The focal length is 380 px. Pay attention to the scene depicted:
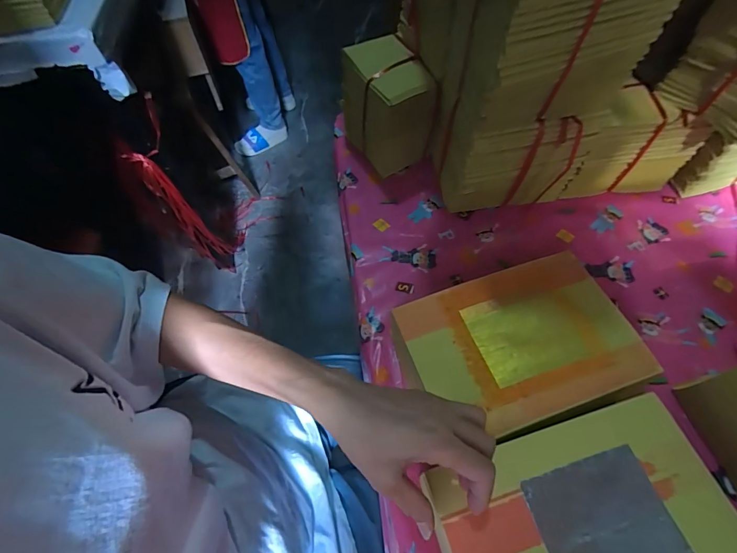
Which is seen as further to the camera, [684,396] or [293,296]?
[293,296]

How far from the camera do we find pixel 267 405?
1.774ft

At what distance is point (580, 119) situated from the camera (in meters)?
0.42

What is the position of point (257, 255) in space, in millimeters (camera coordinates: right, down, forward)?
(-414, -77, 1413)

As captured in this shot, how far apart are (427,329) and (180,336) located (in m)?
0.24

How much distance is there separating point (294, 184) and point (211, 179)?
32.4 centimetres

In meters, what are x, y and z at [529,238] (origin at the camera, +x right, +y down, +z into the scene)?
(0.223, -0.052, 0.522)

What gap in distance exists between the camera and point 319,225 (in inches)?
57.16

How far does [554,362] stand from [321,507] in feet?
1.15

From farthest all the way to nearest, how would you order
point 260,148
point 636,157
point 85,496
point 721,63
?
point 260,148 > point 636,157 > point 721,63 > point 85,496

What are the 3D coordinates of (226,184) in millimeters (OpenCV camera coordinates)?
(-557, -362, 1481)

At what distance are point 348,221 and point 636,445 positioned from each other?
0.41 meters

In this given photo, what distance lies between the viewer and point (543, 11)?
307 millimetres

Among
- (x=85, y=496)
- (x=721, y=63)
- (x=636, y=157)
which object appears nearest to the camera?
(x=85, y=496)

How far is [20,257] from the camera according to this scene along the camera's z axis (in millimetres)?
253

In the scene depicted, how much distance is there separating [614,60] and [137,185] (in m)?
1.12

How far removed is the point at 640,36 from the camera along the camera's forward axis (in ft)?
1.13

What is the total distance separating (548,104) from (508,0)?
0.13 meters

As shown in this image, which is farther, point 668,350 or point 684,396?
point 668,350

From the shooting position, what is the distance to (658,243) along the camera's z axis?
0.52 metres

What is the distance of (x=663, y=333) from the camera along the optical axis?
45.5cm

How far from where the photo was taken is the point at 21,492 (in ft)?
0.55
